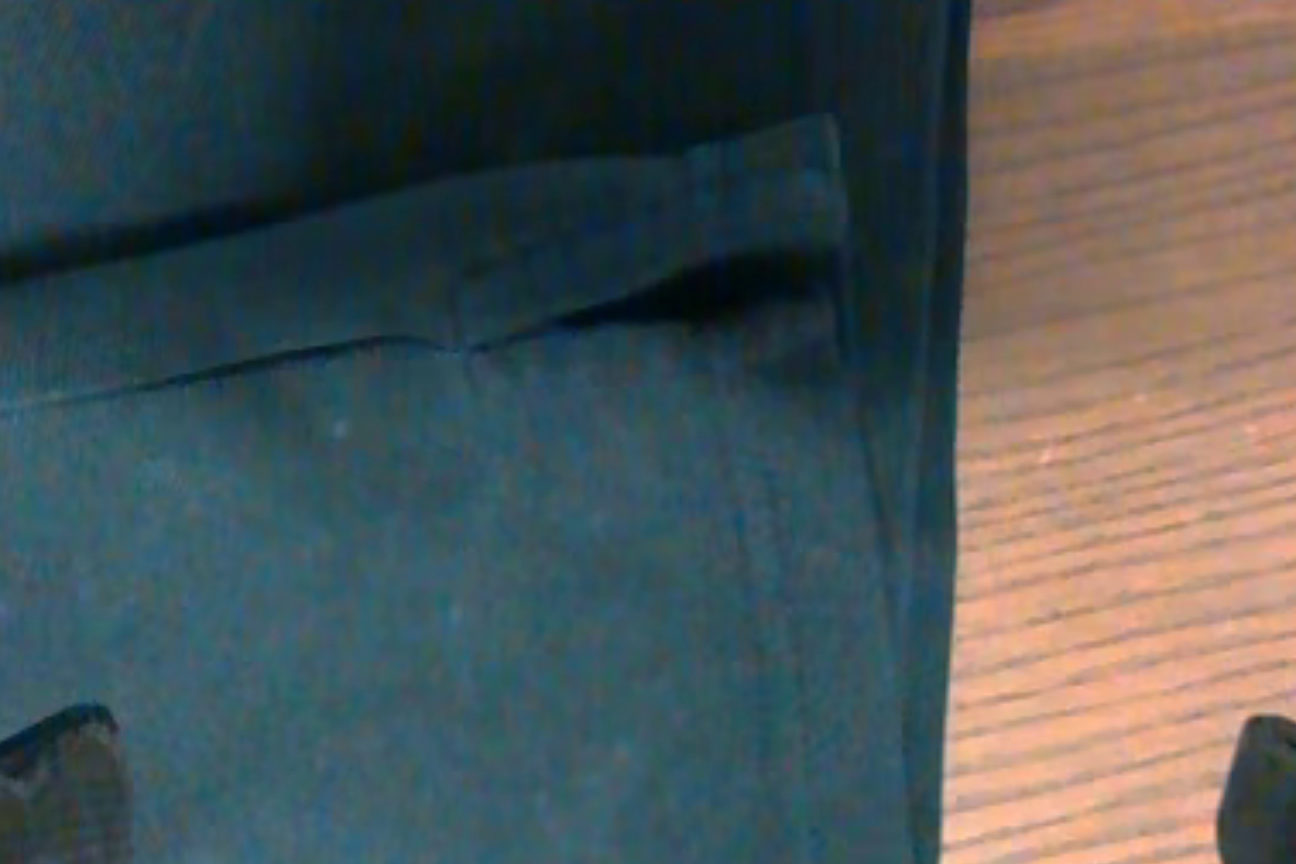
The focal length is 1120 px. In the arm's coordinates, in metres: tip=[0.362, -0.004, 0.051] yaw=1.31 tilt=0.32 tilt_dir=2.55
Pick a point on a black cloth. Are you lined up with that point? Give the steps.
Black cloth: pixel (22, 36)
Where the gripper would land: (625, 591)
Error right in the image ≈ -0.075 m
Error up in the image ≈ 0.073 m
Image right, in the arm's axes = (cos(yaw), sin(yaw)) = (cos(1.31), sin(1.31)) = (0.258, 0.966)
Image up, in the arm's axes = (-sin(yaw), cos(yaw)) = (-0.966, 0.258)
Move = error right · image right + error up · image up = -0.075 · (0.258, 0.966) + 0.073 · (-0.966, 0.258) = (-0.090, -0.054) m
Target = tip + move = (0.362, -0.004) + (-0.090, -0.054) = (0.272, -0.058) m
Distance to move = √((-0.090)² + (-0.054)²) = 0.105 m
Lined up (within 0.02 m)? 0.105 ≥ 0.02, so no
